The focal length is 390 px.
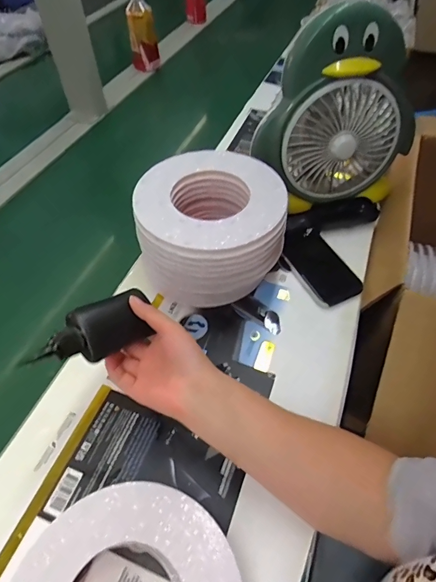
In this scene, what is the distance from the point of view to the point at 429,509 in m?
0.336

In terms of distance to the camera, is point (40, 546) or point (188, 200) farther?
point (188, 200)

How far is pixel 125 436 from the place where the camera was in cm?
44.6

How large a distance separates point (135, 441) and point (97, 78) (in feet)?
2.590

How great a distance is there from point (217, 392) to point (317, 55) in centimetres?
46.4

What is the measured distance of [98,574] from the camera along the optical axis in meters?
0.369

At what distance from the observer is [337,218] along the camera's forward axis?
25.59 inches

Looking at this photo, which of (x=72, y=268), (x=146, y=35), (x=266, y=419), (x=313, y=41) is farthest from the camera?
(x=146, y=35)

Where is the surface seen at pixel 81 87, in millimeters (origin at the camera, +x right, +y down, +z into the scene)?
(-310, -461, 868)

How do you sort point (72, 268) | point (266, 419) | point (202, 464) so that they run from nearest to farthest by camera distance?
point (266, 419)
point (202, 464)
point (72, 268)

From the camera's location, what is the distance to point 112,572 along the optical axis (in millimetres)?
370

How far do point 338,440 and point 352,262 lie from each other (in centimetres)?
28.2

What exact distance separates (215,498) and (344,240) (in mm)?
414

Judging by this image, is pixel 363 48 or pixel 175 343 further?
pixel 363 48

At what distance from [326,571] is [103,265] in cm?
57.7

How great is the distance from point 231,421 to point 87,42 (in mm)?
828

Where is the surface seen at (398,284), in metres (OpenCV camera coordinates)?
(0.236, -0.009, 0.500)

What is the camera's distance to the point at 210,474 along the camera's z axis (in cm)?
42.1

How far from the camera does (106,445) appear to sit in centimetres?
44.0

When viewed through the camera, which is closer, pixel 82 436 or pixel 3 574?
pixel 3 574

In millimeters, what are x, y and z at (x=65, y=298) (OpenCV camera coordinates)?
(-272, 13, 699)

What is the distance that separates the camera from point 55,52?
815 millimetres

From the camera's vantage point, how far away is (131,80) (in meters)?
1.085
